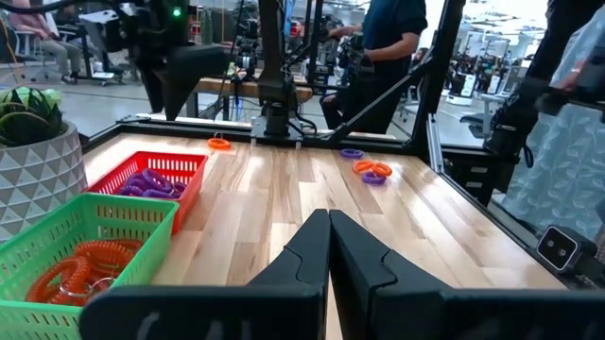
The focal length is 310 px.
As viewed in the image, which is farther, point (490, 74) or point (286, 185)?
point (490, 74)

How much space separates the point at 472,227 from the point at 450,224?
3.4cm

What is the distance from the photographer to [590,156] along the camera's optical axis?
7.108 feet

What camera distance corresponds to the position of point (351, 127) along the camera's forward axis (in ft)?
2.547

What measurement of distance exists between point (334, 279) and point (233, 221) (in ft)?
1.167

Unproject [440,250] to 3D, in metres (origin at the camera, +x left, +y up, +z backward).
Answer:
(-0.184, -0.106, -0.416)

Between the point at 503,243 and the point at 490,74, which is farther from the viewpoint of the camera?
the point at 490,74

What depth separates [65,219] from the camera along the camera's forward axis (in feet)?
1.021

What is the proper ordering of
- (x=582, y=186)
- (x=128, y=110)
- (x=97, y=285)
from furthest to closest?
(x=128, y=110) → (x=582, y=186) → (x=97, y=285)

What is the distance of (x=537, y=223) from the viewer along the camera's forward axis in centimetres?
248.0

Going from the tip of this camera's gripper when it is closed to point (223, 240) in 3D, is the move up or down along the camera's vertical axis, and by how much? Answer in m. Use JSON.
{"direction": "down", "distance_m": 0.065}

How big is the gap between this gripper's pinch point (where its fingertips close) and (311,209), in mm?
374

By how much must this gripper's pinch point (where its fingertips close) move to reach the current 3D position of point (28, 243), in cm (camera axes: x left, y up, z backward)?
(25.7, -4.4, -16.1)

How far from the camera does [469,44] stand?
3.721 meters

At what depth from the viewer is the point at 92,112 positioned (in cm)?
299.6

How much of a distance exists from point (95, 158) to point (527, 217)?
304.1 cm

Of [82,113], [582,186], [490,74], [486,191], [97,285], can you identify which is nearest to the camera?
[97,285]

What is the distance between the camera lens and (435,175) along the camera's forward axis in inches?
26.89

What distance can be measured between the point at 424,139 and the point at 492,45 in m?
3.720

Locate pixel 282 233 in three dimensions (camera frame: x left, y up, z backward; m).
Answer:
(0.031, -0.081, -0.410)

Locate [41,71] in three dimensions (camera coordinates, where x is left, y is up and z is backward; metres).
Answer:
(3.069, 1.186, -3.518)

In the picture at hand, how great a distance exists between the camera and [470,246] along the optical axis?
1.422 ft

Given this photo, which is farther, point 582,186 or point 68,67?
point 68,67

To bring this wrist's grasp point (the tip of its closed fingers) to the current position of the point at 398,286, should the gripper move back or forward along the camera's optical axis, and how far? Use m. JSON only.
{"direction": "back", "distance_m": 0.052}

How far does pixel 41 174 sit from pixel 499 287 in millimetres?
509

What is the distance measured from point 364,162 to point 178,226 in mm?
413

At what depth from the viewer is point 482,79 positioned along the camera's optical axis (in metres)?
3.745
